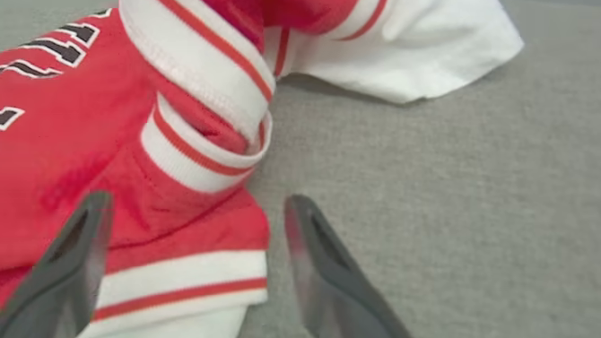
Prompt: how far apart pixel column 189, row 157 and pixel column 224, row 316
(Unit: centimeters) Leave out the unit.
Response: 5.0

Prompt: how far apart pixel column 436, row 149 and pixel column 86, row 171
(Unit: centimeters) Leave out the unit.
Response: 13.5

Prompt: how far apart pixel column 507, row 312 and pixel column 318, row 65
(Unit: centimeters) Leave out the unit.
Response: 11.5

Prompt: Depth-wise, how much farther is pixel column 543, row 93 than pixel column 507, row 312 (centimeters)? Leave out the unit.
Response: 6.8

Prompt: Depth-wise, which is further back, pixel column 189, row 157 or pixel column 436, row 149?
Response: pixel column 436, row 149

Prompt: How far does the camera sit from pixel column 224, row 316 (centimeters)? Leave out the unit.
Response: 13.1

